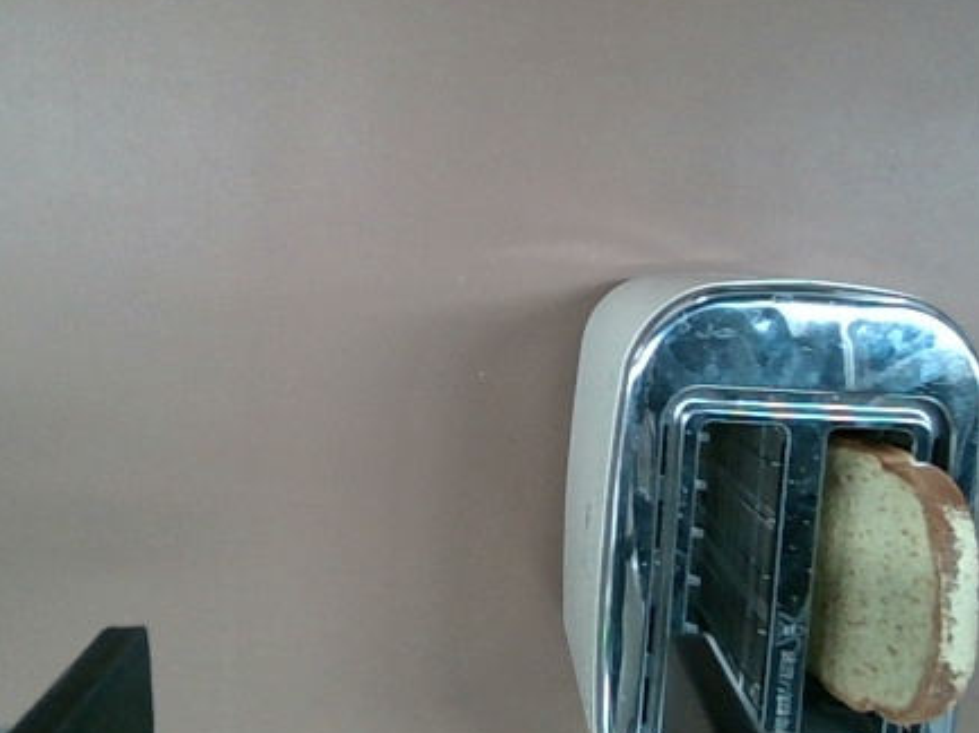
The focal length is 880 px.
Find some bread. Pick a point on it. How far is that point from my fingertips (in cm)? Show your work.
Where the fingertips would meet: at (416, 652), depth ~ 16.4 cm
Bread: at (898, 555), depth ~ 33.7 cm
Ahead = object depth - fingertip depth = 33.7 - 16.4 = 17.3 cm
Right of the fingertips ~ 17.5 cm
Down from the fingertips ~ 2.6 cm
Distance = sqrt(ahead**2 + right**2 + down**2) = sqrt(17.3**2 + 17.5**2 + 2.6**2) = 24.7 cm
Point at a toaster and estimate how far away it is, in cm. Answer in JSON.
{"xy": [717, 392], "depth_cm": 35.3}
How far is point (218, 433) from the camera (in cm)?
53.9
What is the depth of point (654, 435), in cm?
35.7
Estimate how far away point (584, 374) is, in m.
0.495
